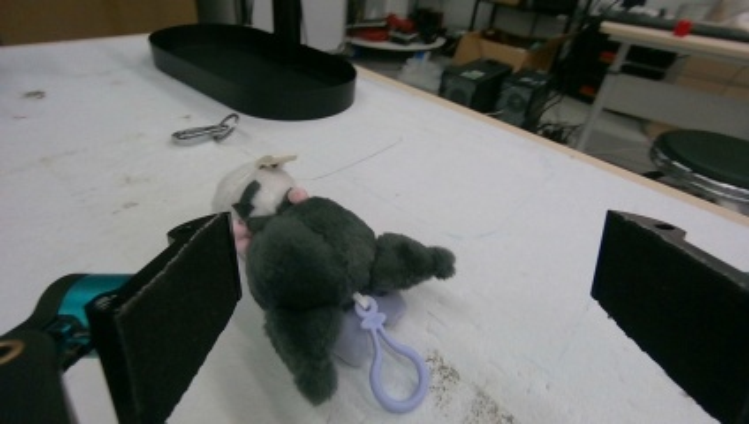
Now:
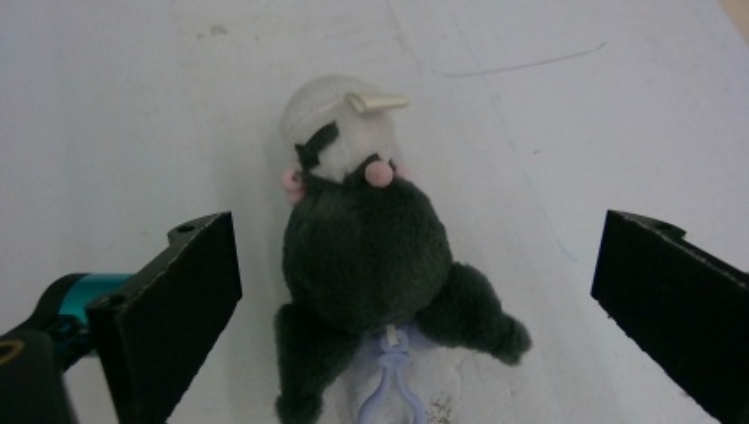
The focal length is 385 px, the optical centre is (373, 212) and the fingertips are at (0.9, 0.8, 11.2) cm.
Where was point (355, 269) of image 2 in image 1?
[310, 242]
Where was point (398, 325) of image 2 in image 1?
[363, 293]
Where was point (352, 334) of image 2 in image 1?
[331, 302]
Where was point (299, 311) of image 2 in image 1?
[282, 307]
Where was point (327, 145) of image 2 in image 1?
[256, 193]
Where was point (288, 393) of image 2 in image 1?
[302, 368]
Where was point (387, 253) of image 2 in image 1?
[327, 224]
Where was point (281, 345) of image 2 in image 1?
[280, 330]
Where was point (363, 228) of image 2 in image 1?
[303, 220]
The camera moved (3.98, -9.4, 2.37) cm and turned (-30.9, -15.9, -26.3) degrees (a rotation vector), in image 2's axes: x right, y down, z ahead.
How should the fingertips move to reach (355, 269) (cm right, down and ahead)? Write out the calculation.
Match in image 1: (310, 242)
Lens distortion: small
With the camera's turn undone = (310, 242) rotated by (30.9, 15.9, 26.3) degrees = (460, 18)
Shift in y = 18 − 269 = -251 px
Pixels from centre = 18 − 212 = -194 px
Depth = (focal length × move down − pixels from centre × move ahead) ÷ shift = (385 × (-9.4) − (-194) × 2.37) ÷ (-251) = (-3619 − (-459.78)) ÷ (-251) = -3159.22 ÷ (-251) = 12.6 cm
Right of the camera = (x − centre x) × depth ÷ focal length = (355 − 373) × 12.6 ÷ 385 = -0.6 cm
Down from the camera = (y − centre y) × depth ÷ focal length = (269 − 212) × 12.6 ÷ 385 = 1.9 cm
From the fingertips = (right, down, depth) − fingertips = (-0.6, 1.9, 12.6) − (0.9, 0.8, 11.2) = (-1.5, 1.1, 1.4) cm
Would closing now pinch that exact spot? maybe
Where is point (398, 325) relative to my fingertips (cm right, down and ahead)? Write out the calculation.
Match in image 1: (363, 293)
Lens distortion: small
With the camera's turn undone = (363, 293) rotated by (30.9, 15.9, 26.3) degrees = (485, 98)
Shift in y = 98 − 325 = -227 px
Pixels from centre = 98 − 212 = -114 px
Depth = (focal length × move down − pixels from centre × move ahead) ÷ shift = (385 × (-9.4) − (-114) × 2.37) ÷ (-227) = (-3619 − (-270.18)) ÷ (-227) = -3348.82 ÷ (-227) = 14.8 cm
Right of the camera = (x − centre x) × depth ÷ focal length = (398 − 373) × 14.8 ÷ 385 = 1.0 cm
Down from the camera = (y − centre y) × depth ÷ focal length = (325 − 212) × 14.8 ÷ 385 = 4.3 cm
From the fingertips = (right, down, depth) − fingertips = (1.0, 4.3, 14.8) − (0.9, 0.8, 11.2) = (0.1, 3.5, 3.6) cm
Would closing now pinch that exact spot? no
